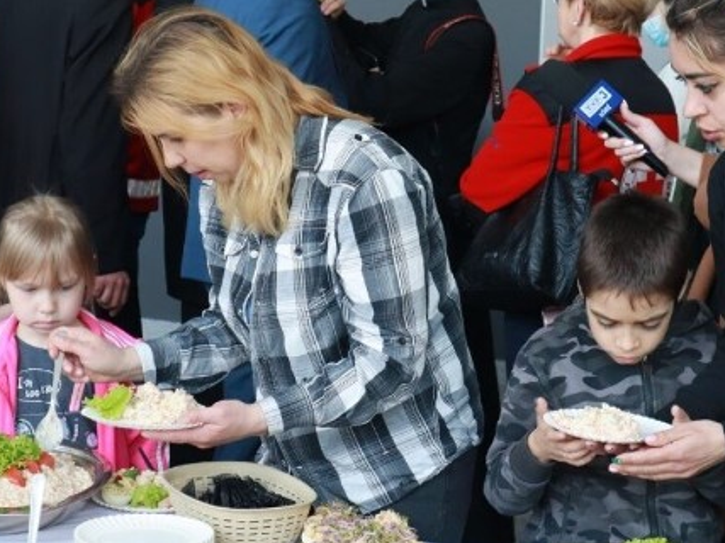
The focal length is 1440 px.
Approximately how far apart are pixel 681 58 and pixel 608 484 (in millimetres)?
763

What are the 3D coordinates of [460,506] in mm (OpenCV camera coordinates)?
(179, 427, 2590)

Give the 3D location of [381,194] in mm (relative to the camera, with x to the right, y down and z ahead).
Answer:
(30, -123, 2302)

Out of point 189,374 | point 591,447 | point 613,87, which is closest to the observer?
point 591,447

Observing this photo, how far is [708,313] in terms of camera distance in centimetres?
259

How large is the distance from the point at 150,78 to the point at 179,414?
0.53 metres

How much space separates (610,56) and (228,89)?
1.54 meters

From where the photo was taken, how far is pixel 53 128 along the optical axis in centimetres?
380

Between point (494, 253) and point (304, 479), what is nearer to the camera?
point (304, 479)

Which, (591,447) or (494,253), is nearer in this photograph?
(591,447)

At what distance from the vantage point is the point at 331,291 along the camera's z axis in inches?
93.8

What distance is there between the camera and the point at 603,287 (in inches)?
94.8

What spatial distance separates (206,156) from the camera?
7.55 ft

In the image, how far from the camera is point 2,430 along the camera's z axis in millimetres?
2847

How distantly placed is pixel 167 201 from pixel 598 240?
8.83 feet

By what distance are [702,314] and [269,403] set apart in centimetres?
81

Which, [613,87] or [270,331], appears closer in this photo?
[270,331]

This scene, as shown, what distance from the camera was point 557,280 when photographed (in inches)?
135

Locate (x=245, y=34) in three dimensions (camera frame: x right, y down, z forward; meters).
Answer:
(-0.19, -0.38, 2.35)

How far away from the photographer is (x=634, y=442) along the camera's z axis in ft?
7.01

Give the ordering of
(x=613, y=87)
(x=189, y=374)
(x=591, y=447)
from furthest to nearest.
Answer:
(x=613, y=87) > (x=189, y=374) > (x=591, y=447)

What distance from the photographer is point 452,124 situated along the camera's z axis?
4269mm

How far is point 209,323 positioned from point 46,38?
1391 mm
